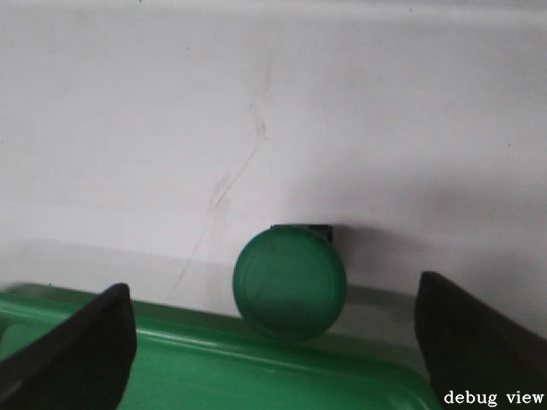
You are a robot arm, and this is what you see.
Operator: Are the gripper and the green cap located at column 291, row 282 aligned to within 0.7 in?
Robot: yes
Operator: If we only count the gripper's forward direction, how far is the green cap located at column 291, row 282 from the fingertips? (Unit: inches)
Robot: approx. 1.0 in
